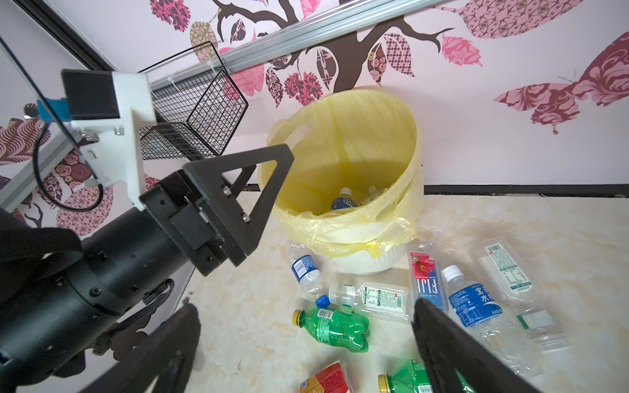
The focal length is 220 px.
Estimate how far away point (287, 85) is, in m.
0.488
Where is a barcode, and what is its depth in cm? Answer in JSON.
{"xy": [300, 269], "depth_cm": 52.5}
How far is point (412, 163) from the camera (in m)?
0.282
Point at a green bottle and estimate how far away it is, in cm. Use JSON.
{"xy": [339, 329], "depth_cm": 42.5}
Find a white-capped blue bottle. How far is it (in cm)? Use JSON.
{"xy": [488, 324], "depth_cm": 34.9}
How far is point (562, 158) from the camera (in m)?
0.445
